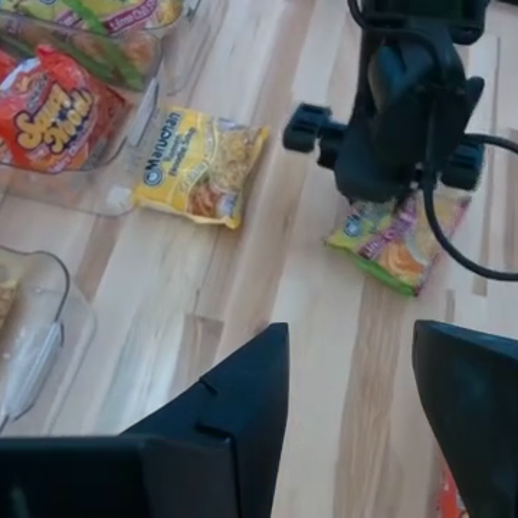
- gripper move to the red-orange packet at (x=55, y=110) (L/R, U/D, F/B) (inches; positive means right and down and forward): (-9.8, -1.7, +14.2)
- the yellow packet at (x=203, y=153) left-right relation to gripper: left
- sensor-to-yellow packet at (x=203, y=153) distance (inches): 19.2
